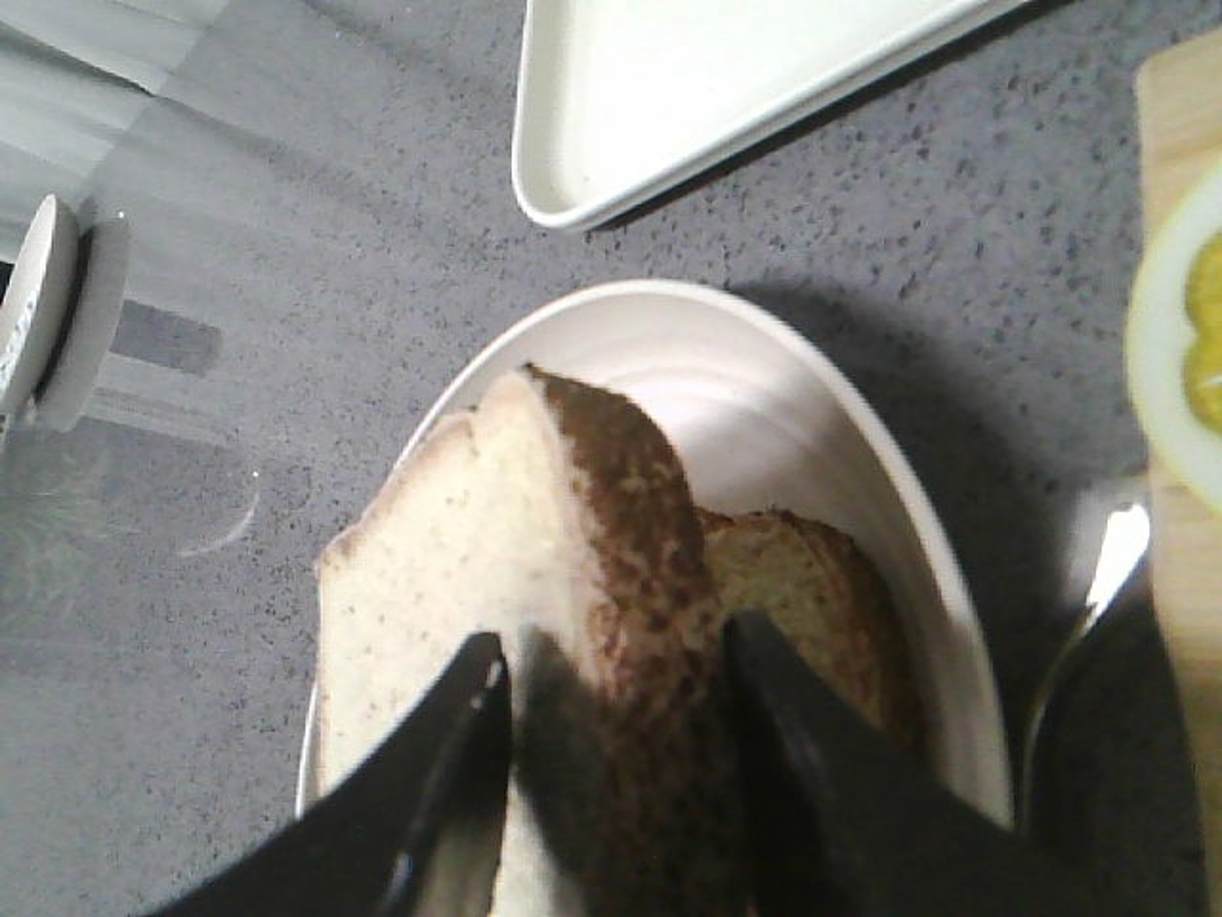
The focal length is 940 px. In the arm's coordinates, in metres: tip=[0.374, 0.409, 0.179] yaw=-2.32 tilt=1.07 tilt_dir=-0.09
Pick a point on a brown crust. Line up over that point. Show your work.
Brown crust: at (631, 575)
Going straight down, the gripper lands at: (629, 694)
Offset right in the image ~ 0.012 m
Offset up in the image ~ 0.011 m
Image right, in the arm's axes = (cos(yaw), sin(yaw)) = (cos(-2.32), sin(-2.32)) = (-0.681, -0.732)
Image up, in the arm's axes = (-sin(yaw), cos(yaw)) = (0.732, -0.681)
Move = offset right * image right + offset up * image up = 0.012 * (-0.681, -0.732) + 0.011 * (0.732, -0.681) = (0.000, -0.016) m
New position = tip + move = (0.374, 0.409) + (0.000, -0.016) = (0.374, 0.393) m
Length of the move = sqrt(0.000**2 + (-0.016)**2) = 0.016 m
Already lined up (within 0.02 m)? 0.016 < 0.02, so yes
